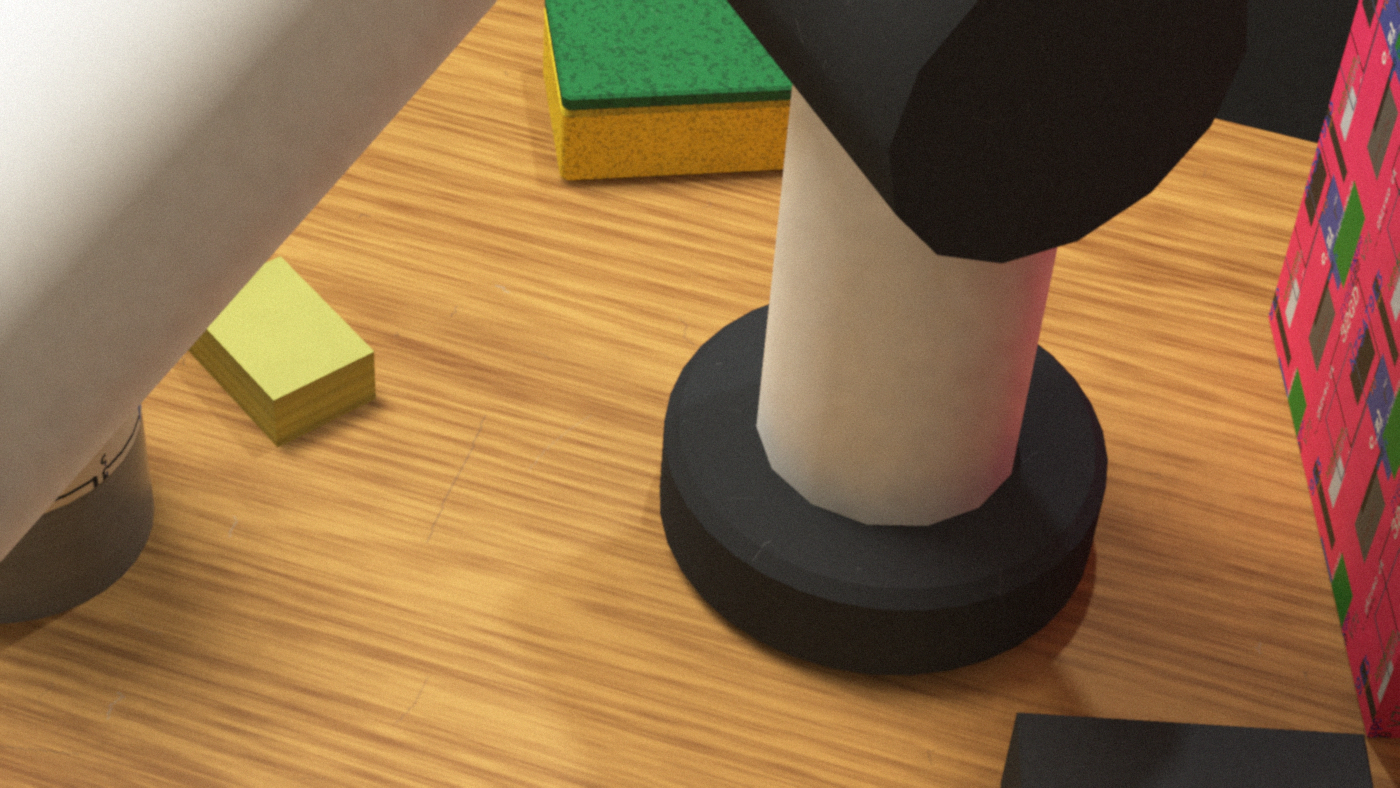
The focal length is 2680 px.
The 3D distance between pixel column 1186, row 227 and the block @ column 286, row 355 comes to 29 cm.
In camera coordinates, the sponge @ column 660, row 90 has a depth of 84 cm.
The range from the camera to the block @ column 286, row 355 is 77 cm.
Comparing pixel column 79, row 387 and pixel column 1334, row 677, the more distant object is pixel column 1334, row 677.
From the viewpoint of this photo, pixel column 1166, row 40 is 60 cm away.
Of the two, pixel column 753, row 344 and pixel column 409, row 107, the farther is pixel column 409, row 107.
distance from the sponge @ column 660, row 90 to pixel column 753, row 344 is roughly 11 cm
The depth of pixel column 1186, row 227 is 86 cm.
